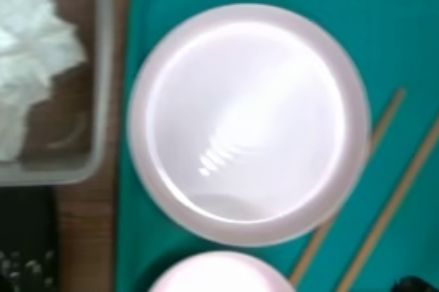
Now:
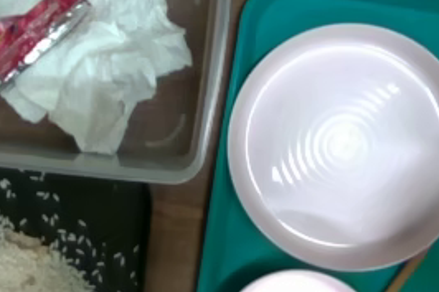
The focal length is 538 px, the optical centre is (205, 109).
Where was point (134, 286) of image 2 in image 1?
[51, 291]
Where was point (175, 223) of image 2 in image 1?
[87, 221]
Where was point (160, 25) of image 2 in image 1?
[49, 23]
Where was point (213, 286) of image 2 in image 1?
[132, 279]
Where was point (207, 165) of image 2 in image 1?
[109, 160]
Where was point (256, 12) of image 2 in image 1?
[145, 1]
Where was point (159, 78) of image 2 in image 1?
[52, 77]
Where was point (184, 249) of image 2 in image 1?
[98, 247]
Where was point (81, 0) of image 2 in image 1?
out of view
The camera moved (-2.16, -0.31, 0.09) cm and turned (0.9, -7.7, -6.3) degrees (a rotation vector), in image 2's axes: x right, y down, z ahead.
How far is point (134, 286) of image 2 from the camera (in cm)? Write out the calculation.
Same point in image 1: (51, 291)
Lens distortion: small
Corrected for the turn = (51, 291) rotated by (-0.9, 7.7, 6.3) degrees = (107, 281)
Shift in x = 107 - 134 = -27 px
Pixels from centre = 107 - 205 = -98 px
Depth = (focal length × move right - pixels from centre × move ahead) / shift = (538 × (-2.16) - (-98) × 0.09) / (-27) = (-1162.08 - (-8.82)) / (-27) = -1153.26 / (-27) = 42.7 cm
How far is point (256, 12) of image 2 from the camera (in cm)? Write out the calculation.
Same point in image 1: (145, 1)
Lens distortion: small
Corrected for the turn = (145, 1) rotated by (-0.9, 7.7, 6.3) degrees = (229, 8)
Shift in x = 229 - 256 = -27 px
Pixels from centre = 229 - 205 = 24 px
Depth = (focal length × move right - pixels from centre × move ahead) / shift = (538 × (-2.16) - 24 × 0.09) / (-27) = (-1162.08 - 2.16) / (-27) = -1164.24 / (-27) = 43.1 cm
